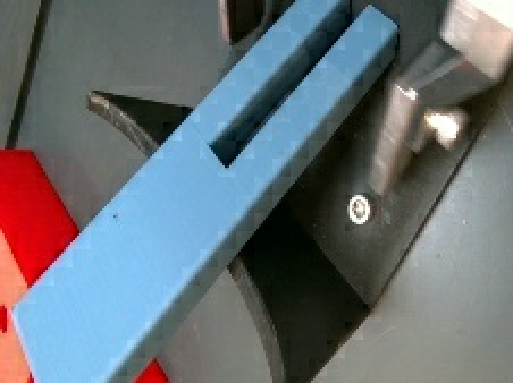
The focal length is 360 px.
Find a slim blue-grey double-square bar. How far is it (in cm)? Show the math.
Location: (89, 327)
Endpoints: (145, 163), (243, 244)
Span in the image = √((243 - 145)² + (244 - 163)²) = 127 px
Physical span ≈ 4.2 cm
Depth = focal length × physical span / span in the image = 360 × 4.2 / 127 = 11.9 cm
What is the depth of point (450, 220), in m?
0.144
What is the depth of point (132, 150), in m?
0.253
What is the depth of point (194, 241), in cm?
11.6
